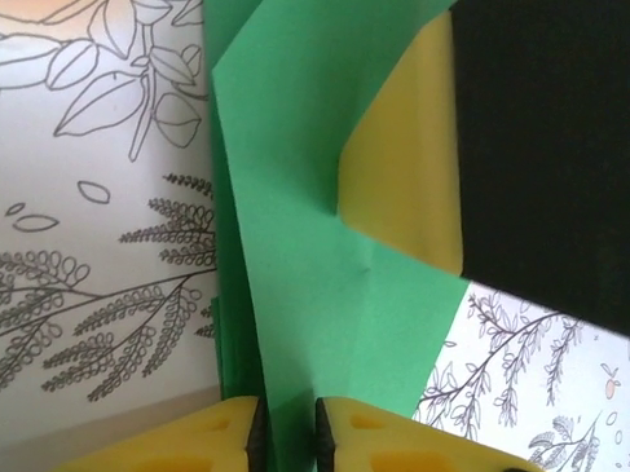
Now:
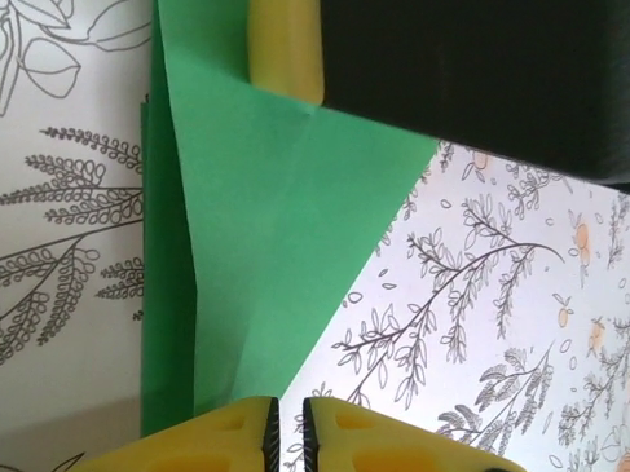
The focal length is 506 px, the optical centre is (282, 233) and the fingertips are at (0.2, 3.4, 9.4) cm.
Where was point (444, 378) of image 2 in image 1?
[495, 440]
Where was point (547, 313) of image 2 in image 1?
[595, 383]
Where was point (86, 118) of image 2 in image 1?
[201, 167]
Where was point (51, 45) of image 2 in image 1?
[178, 100]
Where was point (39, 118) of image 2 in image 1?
[163, 165]
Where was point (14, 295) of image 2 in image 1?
[127, 327]
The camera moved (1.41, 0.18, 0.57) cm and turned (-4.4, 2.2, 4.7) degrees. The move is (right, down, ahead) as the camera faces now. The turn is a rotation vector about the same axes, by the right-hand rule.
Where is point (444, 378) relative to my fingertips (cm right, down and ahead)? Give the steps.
In image 1: (495, 440)
Lens distortion: small
With the camera's turn undone = (495, 440) rotated by (4.4, -2.2, -4.7) degrees = (481, 377)
Parallax in x = 481 - 444 = 37 px
Pixels from centre = 481 - 282 = 199 px
Depth = (focal length · move right - pixels from centre · move ahead) / parallax = (506 · 1.41 - 199 · 0.57) / 37 = (713.46 - 113.43) / 37 = 600.03 / 37 = 16.2 cm
Right of the camera = (x - centre x) · depth / focal length = (444 - 282) · 16.2 / 506 = 5.2 cm
Down from the camera = (y - centre y) · depth / focal length = (378 - 233) · 16.2 / 506 = 4.6 cm
From the fingertips = (right, down, depth) - fingertips = (5.2, 4.6, 16.2) - (0.2, 3.4, 9.4) = (5.0, 1.2, 6.8) cm
Would the fingertips close on that exact spot? no
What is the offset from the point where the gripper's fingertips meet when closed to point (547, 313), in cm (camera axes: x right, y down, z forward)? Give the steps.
In image 1: (595, 383)
Lens distortion: small
With the camera's turn undone = (595, 383) rotated by (4.4, -2.2, -4.7) degrees = (573, 315)
Parallax in x = 573 - 547 = 26 px
Pixels from centre = 573 - 282 = 291 px
Depth = (focal length · move right - pixels from centre · move ahead) / parallax = (506 · 1.41 - 291 · 0.57) / 26 = (713.46 - 165.87) / 26 = 547.59 / 26 = 21.1 cm
Right of the camera = (x - centre x) · depth / focal length = (547 - 282) · 21.1 / 506 = 11.1 cm
Down from the camera = (y - centre y) · depth / focal length = (313 - 233) · 21.1 / 506 = 3.3 cm
From the fingertips = (right, down, depth) - fingertips = (11.1, 3.3, 21.1) - (0.2, 3.4, 9.4) = (10.9, -0.1, 11.7) cm
Would the fingertips close on that exact spot? no
